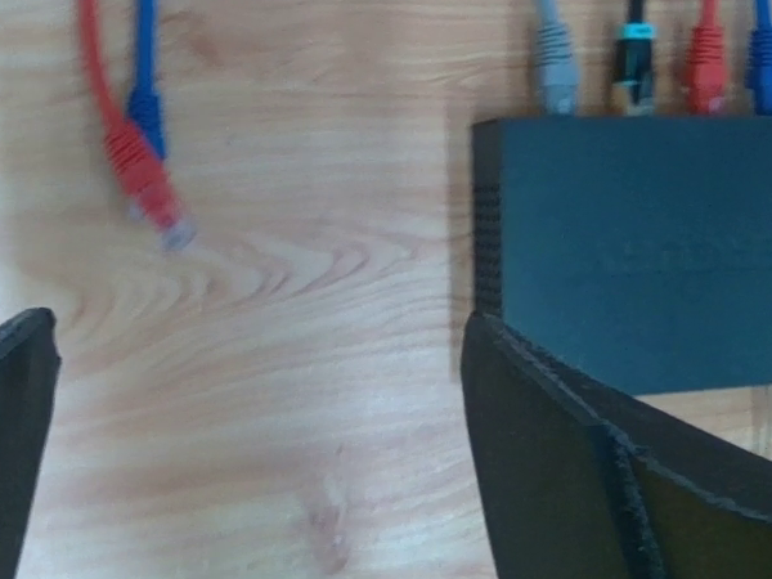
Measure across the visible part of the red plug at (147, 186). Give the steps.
Real size: about 4.7 cm
Endpoints: (117, 126), (179, 249)
Size in pixels = sqrt((179 - 117)^2 + (249 - 126)^2) = 138 px
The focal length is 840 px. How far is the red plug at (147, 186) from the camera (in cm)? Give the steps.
Depth = focal length * real size / size in pixels = 840 * 4.7 / 138 = 28.6 cm
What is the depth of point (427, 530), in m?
0.31
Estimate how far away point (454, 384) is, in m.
0.31
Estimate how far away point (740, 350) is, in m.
0.30
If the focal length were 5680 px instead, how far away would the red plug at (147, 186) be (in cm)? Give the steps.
Depth = focal length * real size / size in pixels = 5680 * 4.7 / 138 = 193.4 cm
